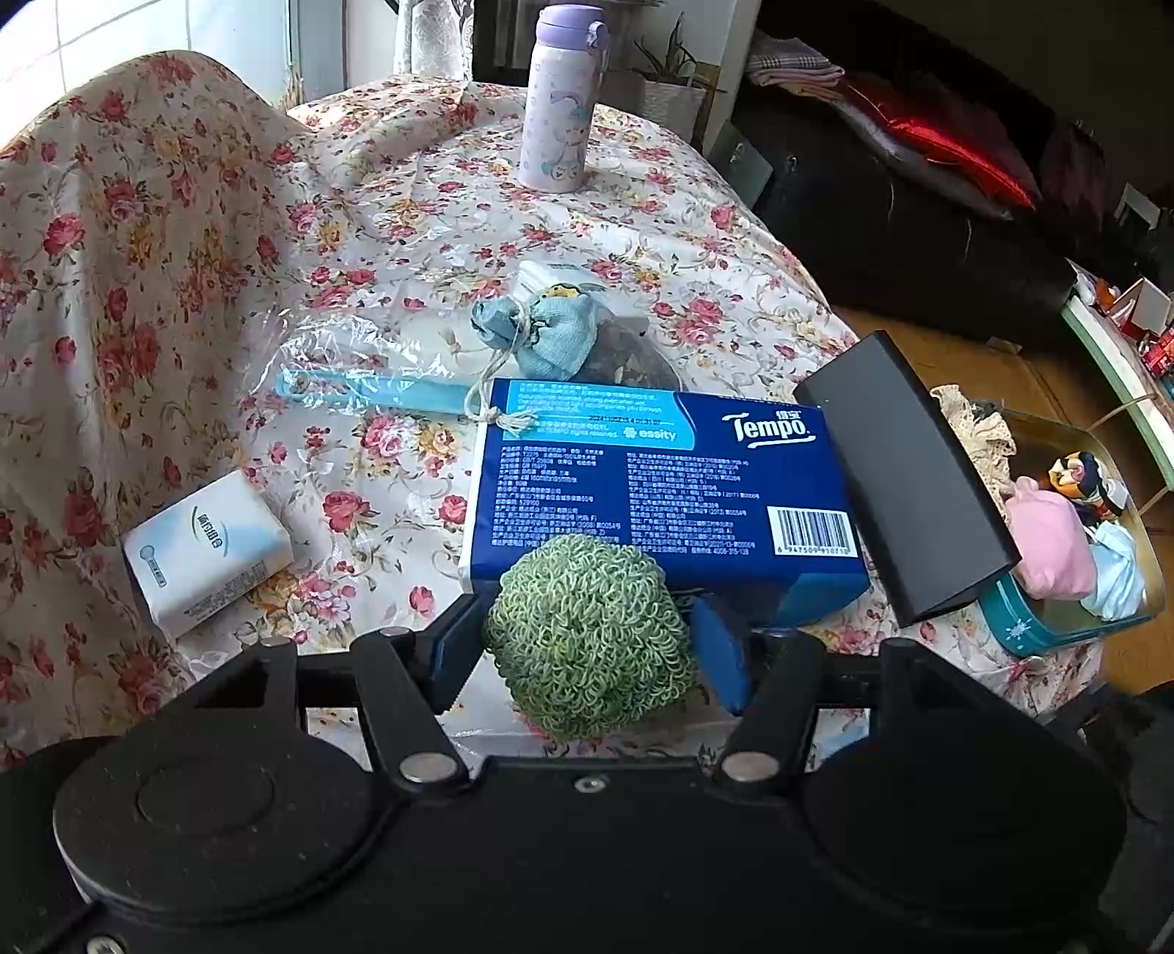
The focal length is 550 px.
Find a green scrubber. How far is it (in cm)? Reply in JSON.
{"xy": [587, 630], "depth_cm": 12.9}
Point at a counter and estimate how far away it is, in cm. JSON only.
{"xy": [412, 219], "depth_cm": 39.3}
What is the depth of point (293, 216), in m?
0.343
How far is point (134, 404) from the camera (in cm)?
19.6
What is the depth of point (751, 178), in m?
0.920
